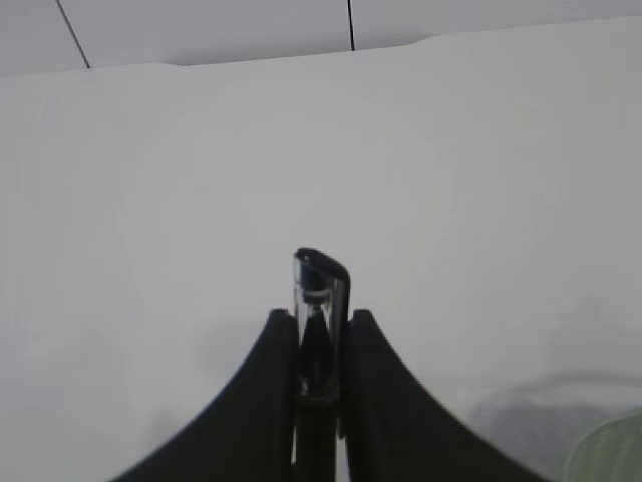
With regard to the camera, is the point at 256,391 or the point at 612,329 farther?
the point at 612,329

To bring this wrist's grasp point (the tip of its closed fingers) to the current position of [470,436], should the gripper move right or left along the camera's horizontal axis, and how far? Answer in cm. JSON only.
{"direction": "right", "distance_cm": 2.2}

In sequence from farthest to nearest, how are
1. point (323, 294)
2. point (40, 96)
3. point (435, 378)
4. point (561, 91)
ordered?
point (40, 96), point (561, 91), point (435, 378), point (323, 294)

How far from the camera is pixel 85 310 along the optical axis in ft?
1.212

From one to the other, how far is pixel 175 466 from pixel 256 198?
382mm

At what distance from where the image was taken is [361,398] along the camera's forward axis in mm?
82

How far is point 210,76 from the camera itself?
2.052 feet

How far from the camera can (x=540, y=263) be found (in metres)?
0.342

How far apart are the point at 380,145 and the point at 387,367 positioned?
1.297 ft

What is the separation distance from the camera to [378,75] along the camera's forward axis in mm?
567

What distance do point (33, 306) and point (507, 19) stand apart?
612 mm

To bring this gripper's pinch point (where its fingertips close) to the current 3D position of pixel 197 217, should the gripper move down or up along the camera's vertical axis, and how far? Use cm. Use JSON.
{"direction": "up", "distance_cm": 3.0}

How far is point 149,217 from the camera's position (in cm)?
43.9

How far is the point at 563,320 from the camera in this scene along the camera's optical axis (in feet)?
1.007

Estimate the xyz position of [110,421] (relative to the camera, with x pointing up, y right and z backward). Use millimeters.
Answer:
(-121, -129, -301)

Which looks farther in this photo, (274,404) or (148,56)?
(148,56)

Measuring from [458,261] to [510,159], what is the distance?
12.8cm

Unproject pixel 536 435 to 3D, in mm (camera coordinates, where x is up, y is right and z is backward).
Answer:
(-112, 112, -260)

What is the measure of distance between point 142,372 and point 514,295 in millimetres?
248

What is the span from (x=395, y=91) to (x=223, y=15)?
27.6cm

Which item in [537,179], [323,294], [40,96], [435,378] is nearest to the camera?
[323,294]

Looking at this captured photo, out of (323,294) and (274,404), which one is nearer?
(274,404)

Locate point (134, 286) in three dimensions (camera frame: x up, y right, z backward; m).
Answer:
(-0.049, -0.144, -0.379)

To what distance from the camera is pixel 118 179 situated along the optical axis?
489 mm

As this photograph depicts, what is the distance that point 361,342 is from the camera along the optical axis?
0.098 meters

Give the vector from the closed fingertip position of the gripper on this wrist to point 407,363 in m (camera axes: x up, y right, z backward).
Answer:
(-0.060, 0.053, -0.180)

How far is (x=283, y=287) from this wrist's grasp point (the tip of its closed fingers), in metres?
0.239
